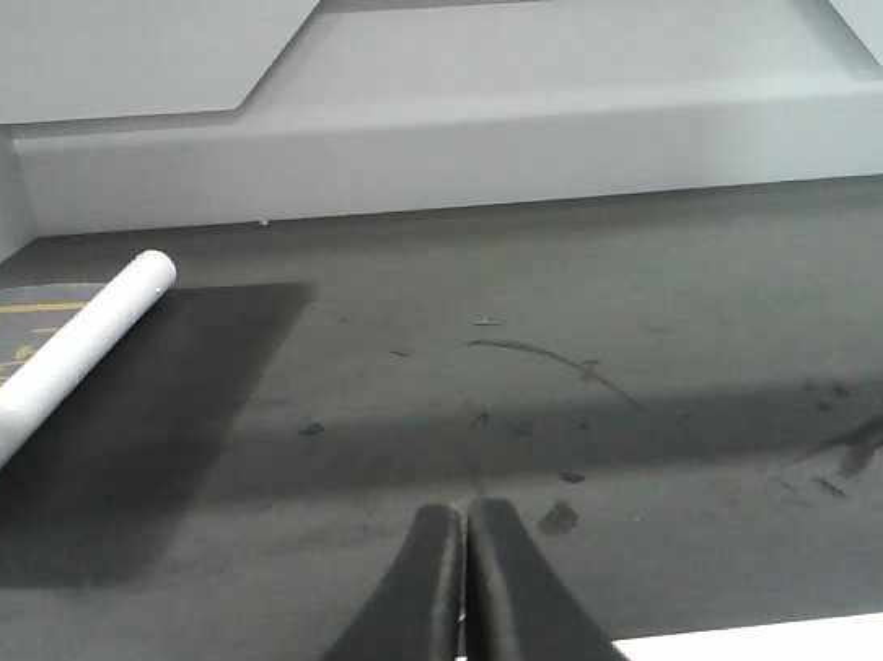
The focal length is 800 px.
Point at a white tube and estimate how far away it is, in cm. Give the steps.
Pixel: (12, 414)
Endpoints: (33, 356), (70, 390)
Size in the image = √((70 - 33)² + (390 - 356)²) = 50 px
True size ≈ 3.1 cm
Depth = focal length · true size / size in the image = 800 · 3.1 / 50 = 49.6 cm
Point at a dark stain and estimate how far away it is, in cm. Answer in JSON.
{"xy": [562, 520], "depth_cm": 39.4}
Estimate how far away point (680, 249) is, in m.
0.776
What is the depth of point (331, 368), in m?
0.572
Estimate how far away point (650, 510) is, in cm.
39.6
